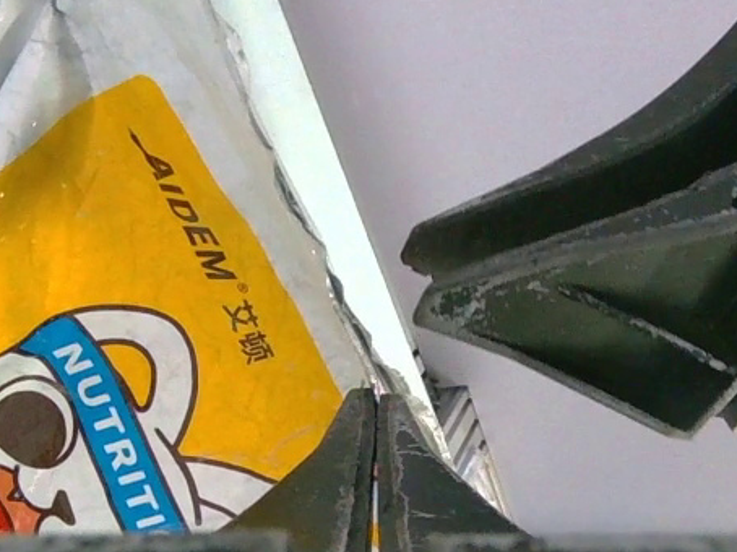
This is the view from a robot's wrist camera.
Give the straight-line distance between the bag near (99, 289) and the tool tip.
7.3 cm
